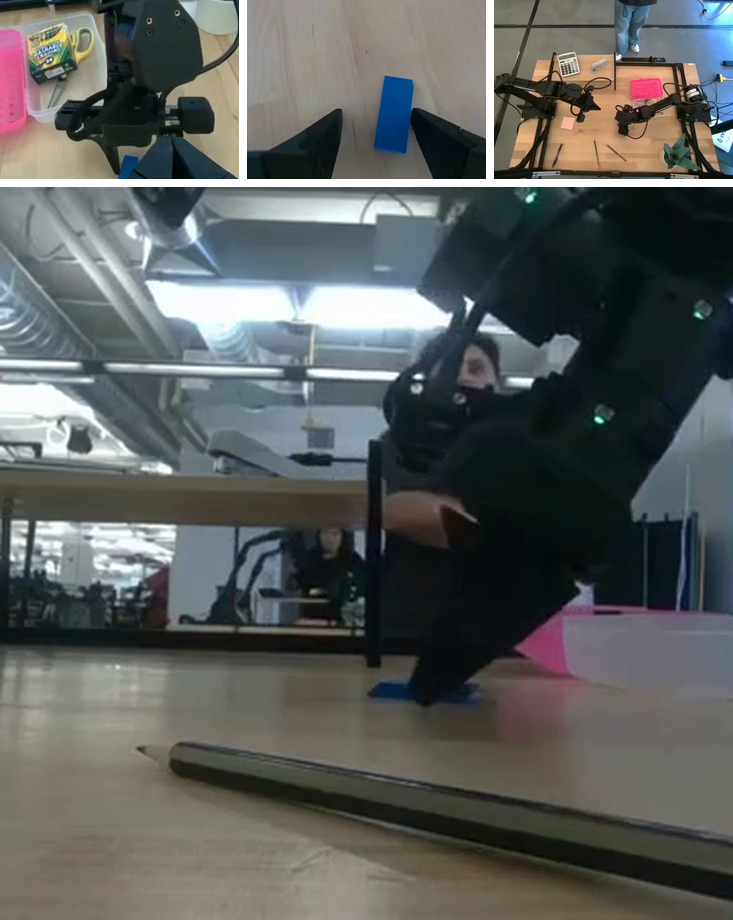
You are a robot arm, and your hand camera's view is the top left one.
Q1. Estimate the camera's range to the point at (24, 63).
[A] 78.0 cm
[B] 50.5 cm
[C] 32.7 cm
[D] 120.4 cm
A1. [B]

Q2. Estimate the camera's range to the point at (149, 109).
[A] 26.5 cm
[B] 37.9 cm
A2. [A]

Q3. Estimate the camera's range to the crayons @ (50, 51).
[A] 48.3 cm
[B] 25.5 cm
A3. [A]

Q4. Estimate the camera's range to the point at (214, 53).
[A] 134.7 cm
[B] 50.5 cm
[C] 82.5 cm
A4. [B]

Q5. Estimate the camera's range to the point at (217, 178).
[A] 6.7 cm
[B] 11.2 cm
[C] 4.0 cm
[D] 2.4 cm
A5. [A]

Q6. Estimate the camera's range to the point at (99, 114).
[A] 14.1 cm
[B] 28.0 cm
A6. [B]

